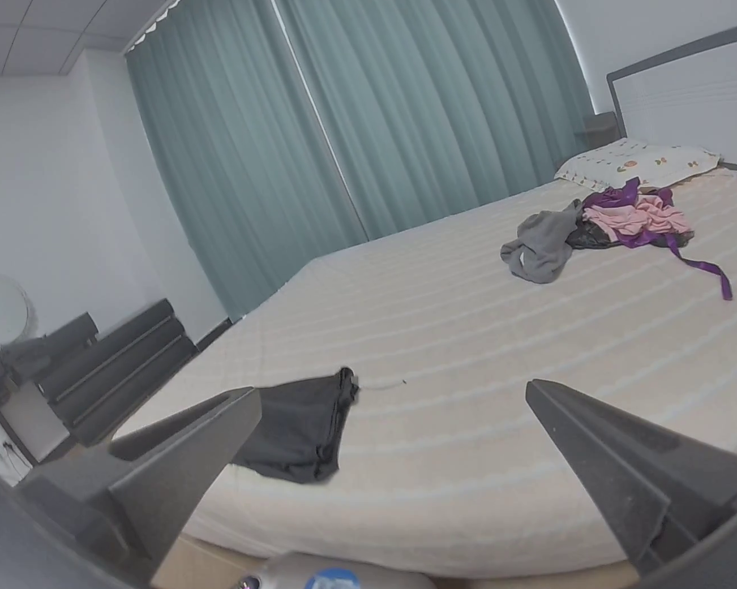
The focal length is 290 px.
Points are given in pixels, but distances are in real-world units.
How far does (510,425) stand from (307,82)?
81.04 inches

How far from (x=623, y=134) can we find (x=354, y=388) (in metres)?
1.733

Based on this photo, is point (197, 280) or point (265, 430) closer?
point (265, 430)

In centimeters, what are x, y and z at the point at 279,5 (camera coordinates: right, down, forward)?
(-65.1, -191.0, 135.8)

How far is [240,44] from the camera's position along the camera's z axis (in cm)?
154.5

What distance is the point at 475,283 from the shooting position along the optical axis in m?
0.733

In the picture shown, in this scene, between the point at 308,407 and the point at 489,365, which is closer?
the point at 489,365

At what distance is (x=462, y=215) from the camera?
55.50 inches

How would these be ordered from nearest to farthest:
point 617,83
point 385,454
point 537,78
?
point 385,454
point 617,83
point 537,78

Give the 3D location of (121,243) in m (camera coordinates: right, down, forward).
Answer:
(-1.975, -0.325, 1.928)

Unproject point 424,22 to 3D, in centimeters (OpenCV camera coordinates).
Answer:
(31.7, -158.9, 126.3)

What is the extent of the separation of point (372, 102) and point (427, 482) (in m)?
1.883

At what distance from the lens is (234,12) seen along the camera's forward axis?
1428 millimetres

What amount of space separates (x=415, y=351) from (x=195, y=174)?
2.446 m

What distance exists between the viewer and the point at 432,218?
183.6 centimetres

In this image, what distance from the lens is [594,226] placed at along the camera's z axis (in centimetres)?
61.6

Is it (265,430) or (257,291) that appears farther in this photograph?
(257,291)

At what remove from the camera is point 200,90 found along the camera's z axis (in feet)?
5.845

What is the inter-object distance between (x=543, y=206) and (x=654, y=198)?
21.56 inches

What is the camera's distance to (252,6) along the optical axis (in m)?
1.389

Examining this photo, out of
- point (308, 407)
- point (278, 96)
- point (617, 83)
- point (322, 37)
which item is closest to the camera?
point (308, 407)

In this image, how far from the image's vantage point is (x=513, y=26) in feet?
3.781

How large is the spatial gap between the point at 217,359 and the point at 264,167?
5.041 feet
